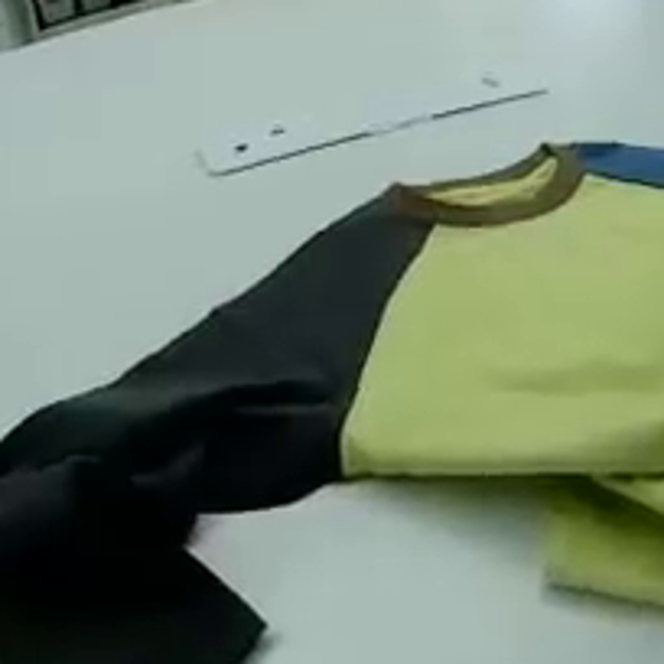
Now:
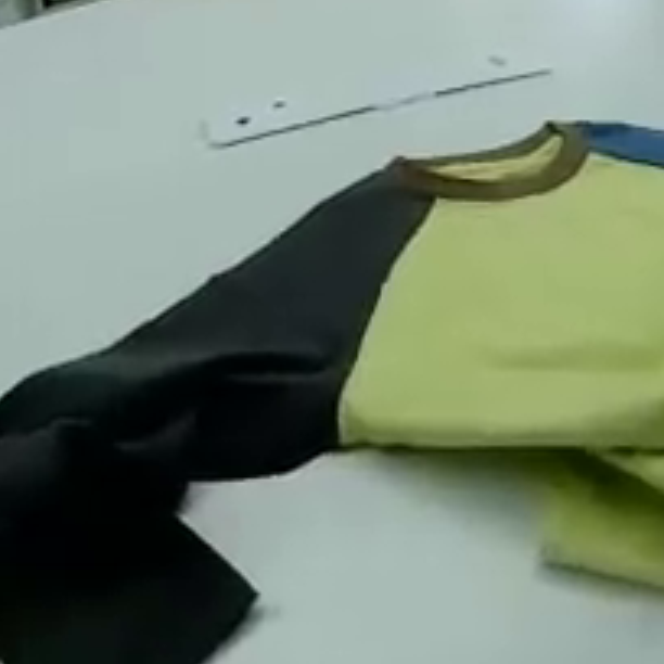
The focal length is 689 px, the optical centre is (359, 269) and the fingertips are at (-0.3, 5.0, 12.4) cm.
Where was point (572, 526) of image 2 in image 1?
[577, 549]
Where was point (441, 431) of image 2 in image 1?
[444, 459]
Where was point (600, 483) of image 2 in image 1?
[601, 507]
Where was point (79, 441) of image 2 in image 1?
[89, 476]
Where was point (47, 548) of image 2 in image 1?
[58, 580]
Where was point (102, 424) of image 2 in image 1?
[111, 460]
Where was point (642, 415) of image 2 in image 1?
[641, 439]
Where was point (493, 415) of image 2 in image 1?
[495, 441]
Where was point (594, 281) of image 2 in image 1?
[591, 304]
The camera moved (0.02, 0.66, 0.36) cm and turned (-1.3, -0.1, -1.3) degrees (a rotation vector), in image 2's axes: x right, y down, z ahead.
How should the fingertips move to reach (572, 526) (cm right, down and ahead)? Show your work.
Match in image 1: (577, 549)
Lens distortion: too large to triangulate
Estimated depth ≈ 21.9 cm
Right of the camera ≈ 7.4 cm
Down from the camera ≈ 8.9 cm
Offset = (right, down, depth) - fingertips = (7.4, 8.9, 21.9) - (-0.3, 5.0, 12.4) = (7.7, 3.9, 9.5) cm
Would the fingertips close on that exact spot? no
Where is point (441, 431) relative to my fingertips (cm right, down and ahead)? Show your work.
Match in image 1: (444, 459)
Lens distortion: too large to triangulate
Estimated depth ≈ 24.9 cm
Right of the camera = (x - centre x) * depth / focal length = (441 - 359) * 24.9 / 689 = 3.0 cm
Down from the camera = (y - centre y) * depth / focal length = (431 - 269) * 24.9 / 689 = 5.9 cm
Offset = (right, down, depth) - fingertips = (3.0, 5.9, 24.9) - (-0.3, 5.0, 12.4) = (3.3, 0.9, 12.5) cm
Would the fingertips close on that exact spot? no
